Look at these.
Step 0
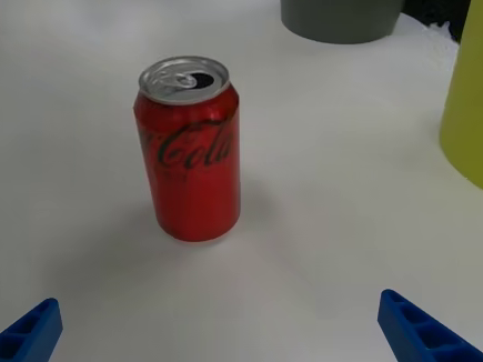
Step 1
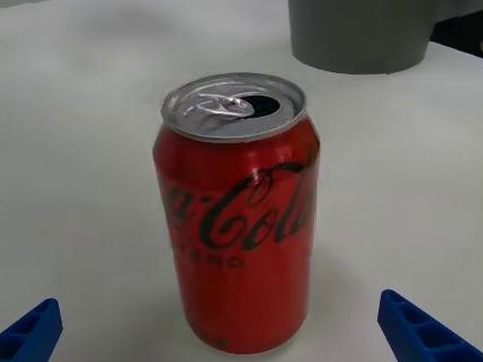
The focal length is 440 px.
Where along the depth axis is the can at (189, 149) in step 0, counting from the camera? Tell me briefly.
The camera is separated from the can at (189, 149) in step 0 by 26.0 cm.
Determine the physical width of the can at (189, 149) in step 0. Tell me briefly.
The physical width of the can at (189, 149) in step 0 comes out to 6.3 cm.
